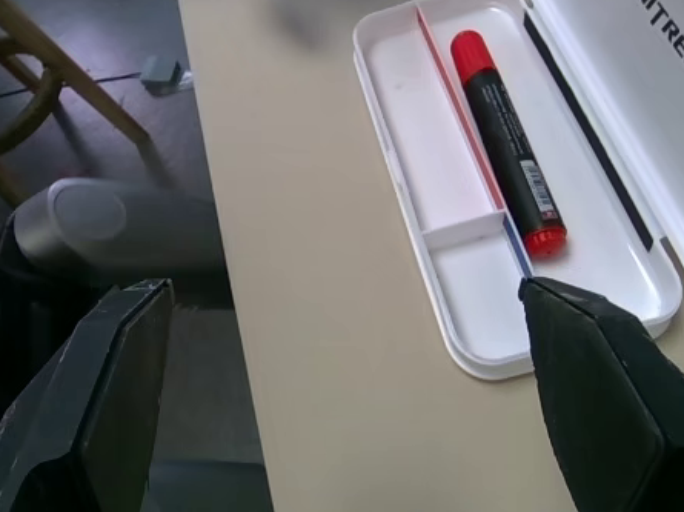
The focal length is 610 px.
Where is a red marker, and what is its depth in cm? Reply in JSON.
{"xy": [512, 142], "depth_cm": 26.7}
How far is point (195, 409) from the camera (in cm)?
103.1
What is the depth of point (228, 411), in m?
1.017
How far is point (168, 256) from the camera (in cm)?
50.4
